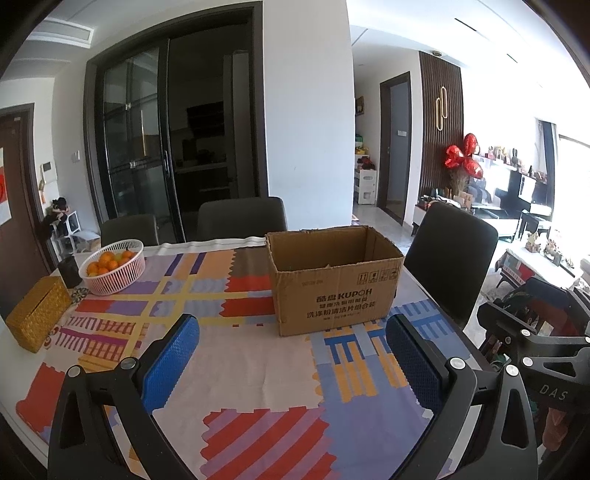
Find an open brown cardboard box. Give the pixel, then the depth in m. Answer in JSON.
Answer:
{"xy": [333, 282], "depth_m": 0.358}

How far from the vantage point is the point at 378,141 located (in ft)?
10.47

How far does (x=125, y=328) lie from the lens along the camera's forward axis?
398 millimetres

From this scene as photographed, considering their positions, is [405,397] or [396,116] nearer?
[405,397]

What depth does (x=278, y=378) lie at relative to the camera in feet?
1.07

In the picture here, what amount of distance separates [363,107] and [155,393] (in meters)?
4.54

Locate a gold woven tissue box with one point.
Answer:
(38, 314)

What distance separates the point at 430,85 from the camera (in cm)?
168.0

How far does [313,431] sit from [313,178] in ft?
4.74

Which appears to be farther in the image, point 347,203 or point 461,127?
point 461,127

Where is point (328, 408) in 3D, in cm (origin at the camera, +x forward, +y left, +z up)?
(27.4, -5.4, -23.2)

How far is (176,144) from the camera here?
1694 millimetres

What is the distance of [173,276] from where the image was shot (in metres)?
0.60

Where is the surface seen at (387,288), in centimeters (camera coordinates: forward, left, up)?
(38.9, -17.6, -6.9)

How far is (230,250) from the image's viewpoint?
2.408 feet

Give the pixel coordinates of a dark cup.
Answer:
(69,271)

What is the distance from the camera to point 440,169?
2.17 m

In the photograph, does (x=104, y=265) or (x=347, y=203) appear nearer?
(x=104, y=265)

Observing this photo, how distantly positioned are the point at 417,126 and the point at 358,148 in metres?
1.76

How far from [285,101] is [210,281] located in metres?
1.23

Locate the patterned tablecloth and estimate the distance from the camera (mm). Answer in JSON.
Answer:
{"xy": [257, 369], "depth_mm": 343}
